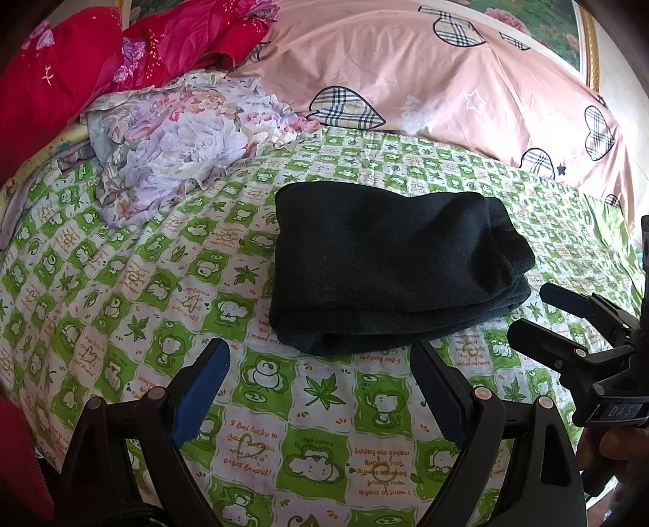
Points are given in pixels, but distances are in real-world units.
pixel (177, 260) to pixel (181, 82) straight line: 38.7 centimetres
pixel (177, 260) distance from viewpoint: 24.5 centimetres
pixel (396, 296) depth: 15.7 centimetres
depth reading for pixel (200, 351): 17.4 centimetres
which farther pixel (181, 82) or pixel (443, 470): pixel (181, 82)
3D dist pixel (200, 351) to pixel (245, 278): 8.8 centimetres
